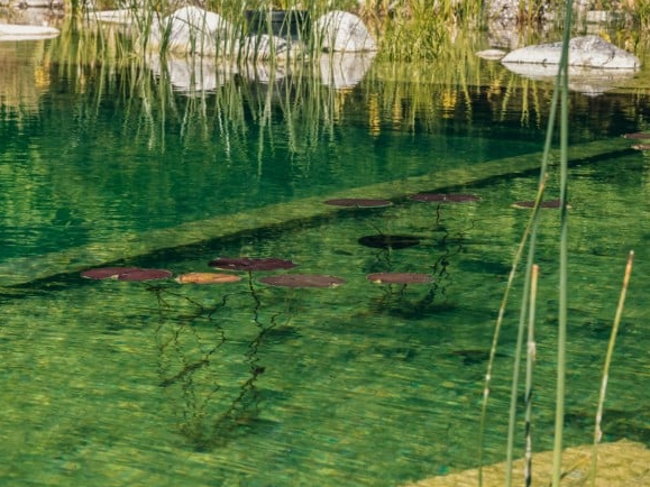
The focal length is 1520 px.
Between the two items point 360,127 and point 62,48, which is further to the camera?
point 62,48

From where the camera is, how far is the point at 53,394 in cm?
259

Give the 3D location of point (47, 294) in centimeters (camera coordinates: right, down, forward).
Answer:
(-60, 11, 329)

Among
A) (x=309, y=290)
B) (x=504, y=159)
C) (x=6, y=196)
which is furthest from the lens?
(x=504, y=159)

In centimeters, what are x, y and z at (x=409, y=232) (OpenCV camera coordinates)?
(22, -3, 400)

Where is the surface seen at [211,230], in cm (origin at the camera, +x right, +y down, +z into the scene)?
(-30, -3, 401)

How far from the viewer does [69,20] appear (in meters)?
12.1

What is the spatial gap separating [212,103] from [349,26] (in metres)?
3.48

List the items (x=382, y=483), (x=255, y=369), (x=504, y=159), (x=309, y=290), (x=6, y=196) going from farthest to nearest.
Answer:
(x=504, y=159) → (x=6, y=196) → (x=309, y=290) → (x=255, y=369) → (x=382, y=483)

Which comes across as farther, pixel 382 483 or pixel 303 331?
pixel 303 331

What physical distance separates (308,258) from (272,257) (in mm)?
87

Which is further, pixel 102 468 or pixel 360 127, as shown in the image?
pixel 360 127

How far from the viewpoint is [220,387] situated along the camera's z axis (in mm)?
2640

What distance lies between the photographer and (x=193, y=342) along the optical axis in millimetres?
2911

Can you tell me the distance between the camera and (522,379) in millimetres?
2659

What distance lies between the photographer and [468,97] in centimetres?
714

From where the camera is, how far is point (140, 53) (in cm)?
881

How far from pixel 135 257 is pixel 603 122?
3.13 m

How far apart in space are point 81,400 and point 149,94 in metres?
4.53

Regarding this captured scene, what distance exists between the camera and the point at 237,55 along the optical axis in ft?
27.5

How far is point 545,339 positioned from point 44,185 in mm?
2085

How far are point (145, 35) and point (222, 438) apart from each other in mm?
6050

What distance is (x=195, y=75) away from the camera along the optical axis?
26.2 feet
